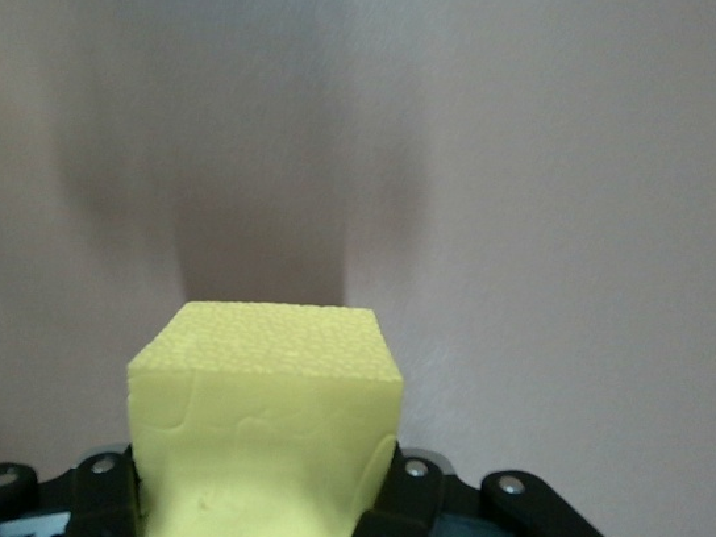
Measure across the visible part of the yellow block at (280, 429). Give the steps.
Actual span ≈ 5.9 cm
Opposite edges: (130, 429), (396, 429)
Span in the image = 396 − 130 = 266 px
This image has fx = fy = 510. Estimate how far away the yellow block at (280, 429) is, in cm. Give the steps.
Depth = focal length × actual span ÷ span in the image = 510 × 5.9 ÷ 266 = 11.3 cm
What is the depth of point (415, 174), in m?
0.20
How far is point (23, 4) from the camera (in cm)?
19.8
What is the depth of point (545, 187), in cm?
19.9
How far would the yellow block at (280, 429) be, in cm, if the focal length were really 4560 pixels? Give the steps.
Depth = focal length × actual span ÷ span in the image = 4560 × 5.9 ÷ 266 = 101.1 cm
